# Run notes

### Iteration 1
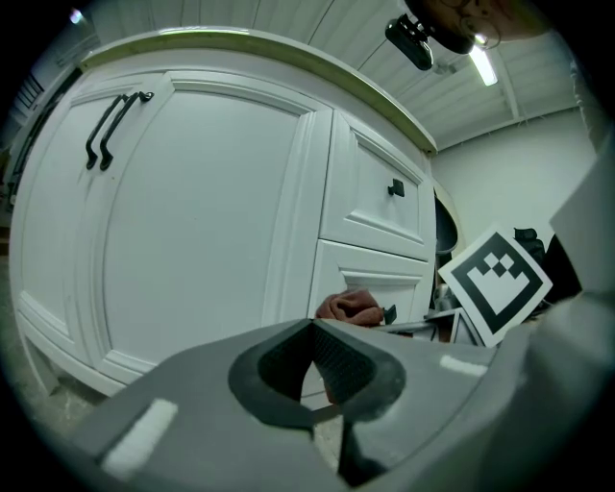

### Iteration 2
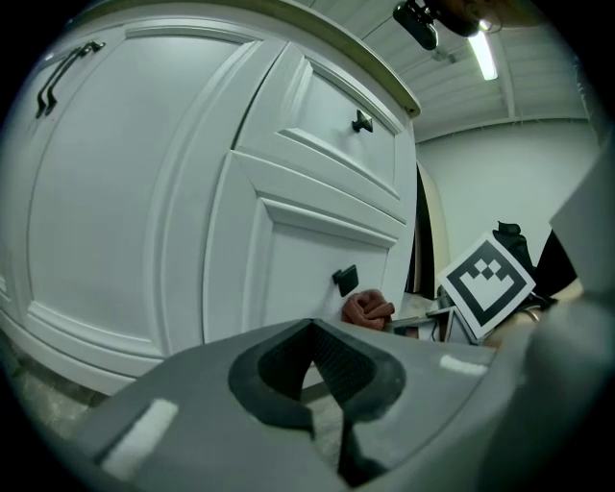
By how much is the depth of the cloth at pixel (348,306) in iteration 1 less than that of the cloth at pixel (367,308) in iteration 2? 3.3 centimeters
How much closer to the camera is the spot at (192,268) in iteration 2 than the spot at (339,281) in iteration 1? 8.2 centimeters
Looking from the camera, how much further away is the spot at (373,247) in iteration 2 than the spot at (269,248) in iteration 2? about 7.7 centimeters
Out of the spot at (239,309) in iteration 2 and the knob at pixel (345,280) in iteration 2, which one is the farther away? the knob at pixel (345,280) in iteration 2
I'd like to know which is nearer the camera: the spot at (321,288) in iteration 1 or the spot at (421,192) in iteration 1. the spot at (321,288) in iteration 1
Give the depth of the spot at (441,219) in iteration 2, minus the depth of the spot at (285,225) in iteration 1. 147.2 centimeters
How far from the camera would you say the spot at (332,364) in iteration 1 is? about 7.8 centimeters
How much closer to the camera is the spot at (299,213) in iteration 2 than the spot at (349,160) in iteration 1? 6.3 centimeters
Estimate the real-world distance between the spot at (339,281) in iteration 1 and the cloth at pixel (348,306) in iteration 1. about 3.9 centimeters
